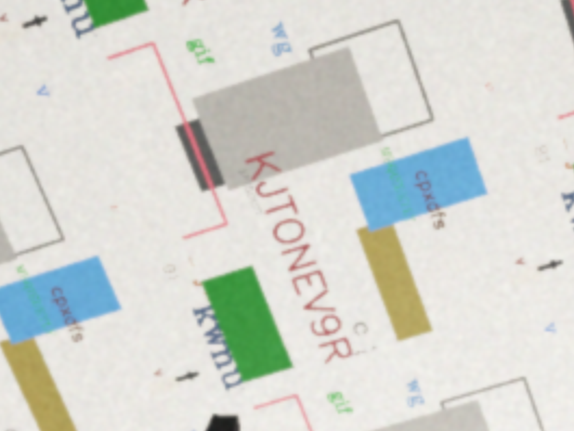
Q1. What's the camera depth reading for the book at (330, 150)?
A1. around 235 mm

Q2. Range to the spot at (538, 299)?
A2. around 239 mm

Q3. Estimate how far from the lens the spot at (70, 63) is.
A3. around 236 mm

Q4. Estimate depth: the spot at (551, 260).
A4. around 236 mm

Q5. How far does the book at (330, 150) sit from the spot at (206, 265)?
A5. around 33 mm

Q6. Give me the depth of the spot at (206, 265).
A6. around 246 mm

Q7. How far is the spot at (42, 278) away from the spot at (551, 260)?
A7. around 97 mm

